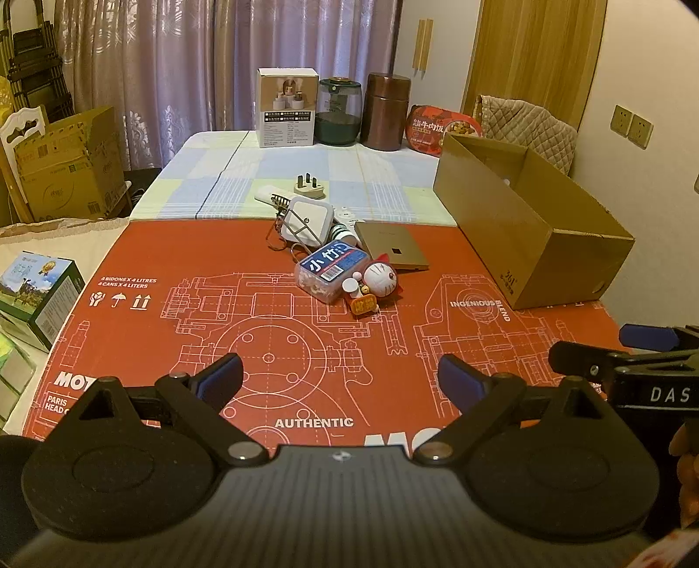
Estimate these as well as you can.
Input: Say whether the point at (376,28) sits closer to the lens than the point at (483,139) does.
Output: No
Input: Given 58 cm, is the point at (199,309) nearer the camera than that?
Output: Yes
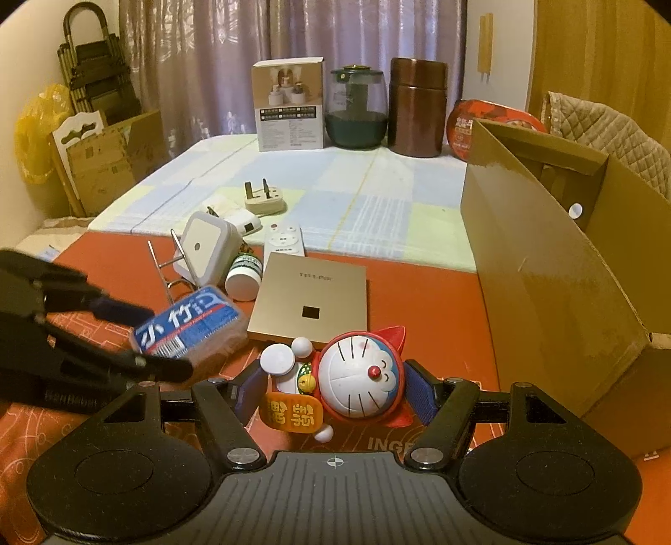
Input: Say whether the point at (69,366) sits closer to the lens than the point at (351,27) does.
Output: Yes
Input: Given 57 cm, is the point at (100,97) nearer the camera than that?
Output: No
